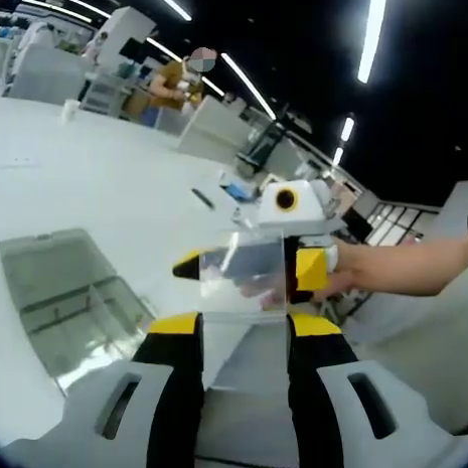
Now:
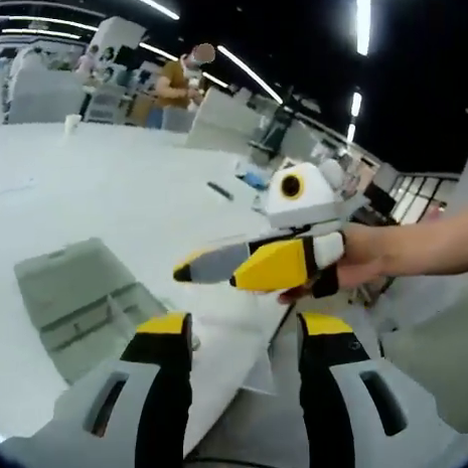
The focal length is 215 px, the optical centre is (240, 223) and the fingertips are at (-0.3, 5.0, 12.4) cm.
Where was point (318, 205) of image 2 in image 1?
[308, 220]
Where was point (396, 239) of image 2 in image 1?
[377, 257]
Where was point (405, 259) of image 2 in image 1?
[383, 276]
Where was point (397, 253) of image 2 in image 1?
[377, 269]
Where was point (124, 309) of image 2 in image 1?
[104, 300]
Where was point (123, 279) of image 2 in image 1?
[104, 271]
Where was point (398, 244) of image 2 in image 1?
[379, 261]
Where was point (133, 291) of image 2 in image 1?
[112, 284]
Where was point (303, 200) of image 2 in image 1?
[295, 214]
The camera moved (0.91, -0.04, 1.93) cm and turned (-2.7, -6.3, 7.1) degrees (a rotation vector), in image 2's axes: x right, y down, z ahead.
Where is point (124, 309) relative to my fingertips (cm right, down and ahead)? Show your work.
Match in image 1: (104, 300)
Lens distortion: too large to triangulate
Estimated depth ≈ 24.0 cm
Right of the camera ≈ -15.5 cm
Down from the camera ≈ 11.6 cm
From the fingertips = (right, down, depth) − fingertips = (-15.5, 11.6, 24.0) − (-0.3, 5.0, 12.4) = (-15.2, 6.6, 11.6) cm
Between the fingers? no
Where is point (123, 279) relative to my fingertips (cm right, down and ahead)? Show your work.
Match in image 1: (104, 271)
Lens distortion: too large to triangulate
Estimated depth ≈ 26.4 cm
Right of the camera ≈ -16.6 cm
Down from the camera ≈ 8.0 cm
From the fingertips = (right, down, depth) − fingertips = (-16.6, 8.0, 26.4) − (-0.3, 5.0, 12.4) = (-16.3, 3.0, 14.0) cm
Between the fingers? no
